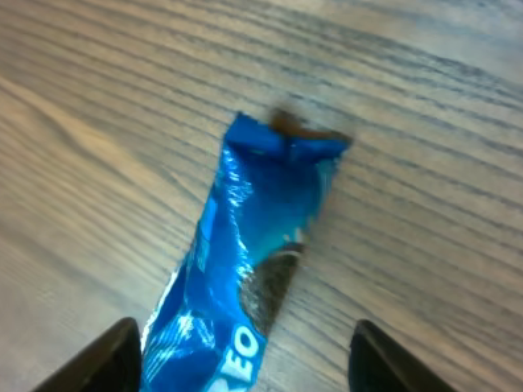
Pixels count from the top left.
The left/right gap between the gripper fingers and the glossy blue Oreo snack packet near [204, 341] measures 1.4 cm left.
Along the tool axis, the glossy blue Oreo snack packet near [204, 341] sits beyond the tool tip by 4.2 cm.
